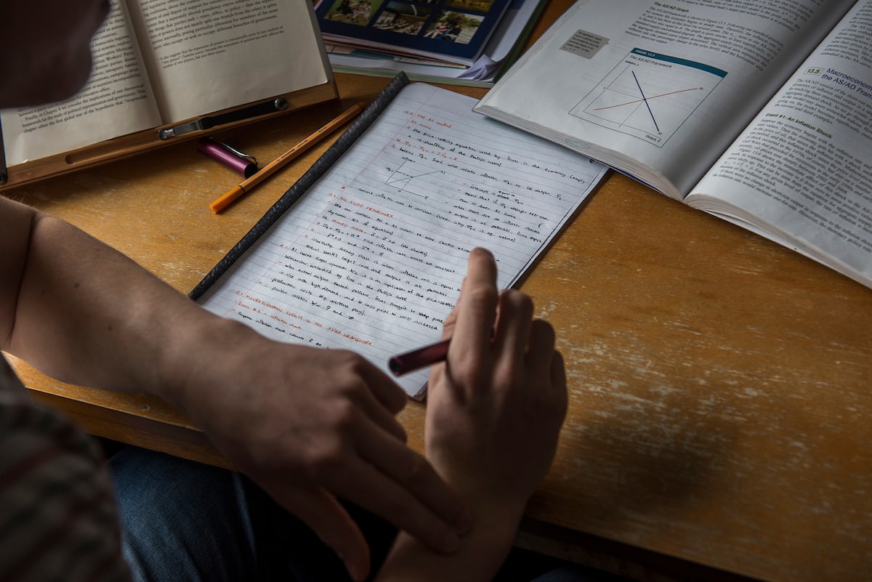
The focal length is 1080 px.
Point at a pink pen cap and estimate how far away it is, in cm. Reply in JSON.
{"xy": [227, 156], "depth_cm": 87.4}
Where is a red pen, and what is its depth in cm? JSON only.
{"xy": [418, 358], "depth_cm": 64.7}
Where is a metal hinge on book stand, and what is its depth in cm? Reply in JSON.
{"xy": [225, 118], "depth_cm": 89.6}
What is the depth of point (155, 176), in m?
0.884
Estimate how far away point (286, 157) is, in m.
0.871
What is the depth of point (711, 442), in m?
0.659
